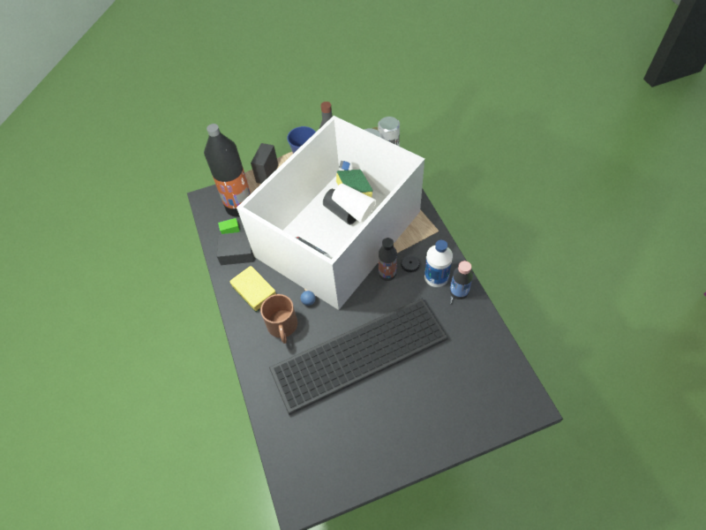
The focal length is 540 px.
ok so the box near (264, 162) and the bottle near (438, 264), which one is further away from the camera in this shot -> Farther: the box
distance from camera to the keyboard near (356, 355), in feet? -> Its depth is about 4.4 feet.
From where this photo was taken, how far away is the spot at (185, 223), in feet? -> It's about 8.2 feet away.
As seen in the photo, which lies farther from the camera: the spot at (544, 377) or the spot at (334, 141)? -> The farther one is the spot at (544, 377).
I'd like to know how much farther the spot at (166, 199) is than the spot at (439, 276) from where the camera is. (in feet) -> About 3.9 feet.
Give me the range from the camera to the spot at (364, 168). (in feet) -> Somewhere near 5.2 feet.
